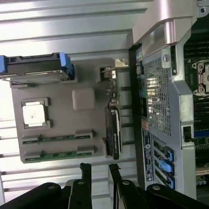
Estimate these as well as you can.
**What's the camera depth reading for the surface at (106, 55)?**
0.366 metres.

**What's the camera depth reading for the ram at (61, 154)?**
0.351 metres.

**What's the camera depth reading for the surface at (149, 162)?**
0.374 metres.

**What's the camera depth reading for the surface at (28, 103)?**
0.334 metres.

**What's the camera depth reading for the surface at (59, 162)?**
0.369 metres.

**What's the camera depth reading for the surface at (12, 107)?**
0.348 metres.

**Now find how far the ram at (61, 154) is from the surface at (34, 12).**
0.302 metres.

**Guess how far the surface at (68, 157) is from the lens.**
0.343 metres.

